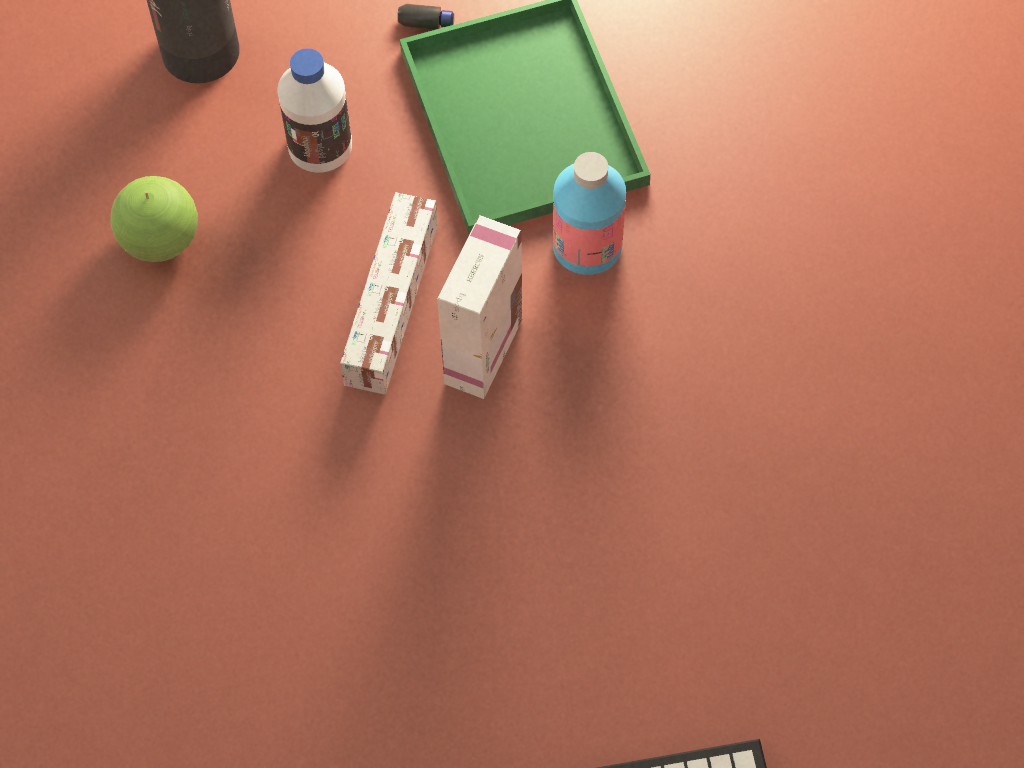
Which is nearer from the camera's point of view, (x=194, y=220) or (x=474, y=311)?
(x=474, y=311)

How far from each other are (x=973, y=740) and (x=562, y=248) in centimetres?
56.4

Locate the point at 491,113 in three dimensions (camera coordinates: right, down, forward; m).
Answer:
(-0.020, -0.259, 2.022)

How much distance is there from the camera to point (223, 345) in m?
1.92

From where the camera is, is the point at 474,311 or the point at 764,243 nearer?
the point at 474,311

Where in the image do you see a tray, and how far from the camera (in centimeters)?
(519, 108), 202.4 centimeters

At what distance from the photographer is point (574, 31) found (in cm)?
206.4

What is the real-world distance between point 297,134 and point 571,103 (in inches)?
10.62

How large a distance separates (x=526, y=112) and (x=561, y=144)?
0.05 meters

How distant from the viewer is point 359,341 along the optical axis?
73.39 inches

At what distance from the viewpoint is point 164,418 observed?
1.88m

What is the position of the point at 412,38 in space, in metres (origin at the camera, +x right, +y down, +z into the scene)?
(-0.096, -0.334, 2.043)

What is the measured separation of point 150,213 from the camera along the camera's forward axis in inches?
74.64

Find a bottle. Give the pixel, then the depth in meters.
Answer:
(588, 215), 1.859 meters

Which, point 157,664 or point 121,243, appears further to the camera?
point 121,243

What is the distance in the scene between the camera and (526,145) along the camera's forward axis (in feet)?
6.58

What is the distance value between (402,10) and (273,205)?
0.787 feet

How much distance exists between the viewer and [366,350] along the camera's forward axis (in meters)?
1.86

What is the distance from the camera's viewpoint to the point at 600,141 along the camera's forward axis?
6.583ft
